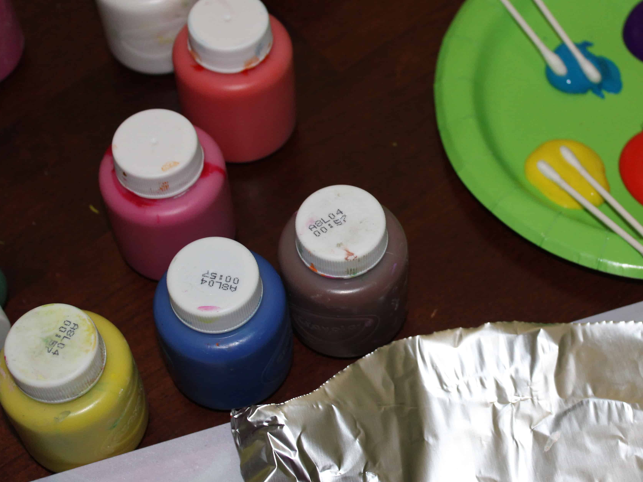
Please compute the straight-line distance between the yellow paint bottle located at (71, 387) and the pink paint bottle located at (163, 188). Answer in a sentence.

A string stretched from the yellow paint bottle located at (71, 387) to the pink paint bottle located at (163, 188) would measure 0.077 m.

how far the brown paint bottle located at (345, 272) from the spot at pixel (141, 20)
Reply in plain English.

Straight-line distance, the brown paint bottle located at (345, 272) to the spot at pixel (141, 20): 0.139 m.

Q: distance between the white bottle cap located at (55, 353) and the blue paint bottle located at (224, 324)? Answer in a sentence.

The vector from the white bottle cap located at (55, 353) to the blue paint bottle located at (224, 324) has a length of 0.055 m.

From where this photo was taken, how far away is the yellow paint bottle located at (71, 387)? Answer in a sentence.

The distance from the camera to the yellow paint bottle located at (71, 387) is 0.438 m.

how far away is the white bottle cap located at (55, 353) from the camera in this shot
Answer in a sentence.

From the lens, the white bottle cap located at (55, 353) is about 0.438 m away.

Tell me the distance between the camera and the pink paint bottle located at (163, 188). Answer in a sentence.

Along the camera's viewing axis, the pink paint bottle located at (163, 188) is 0.471 m out.

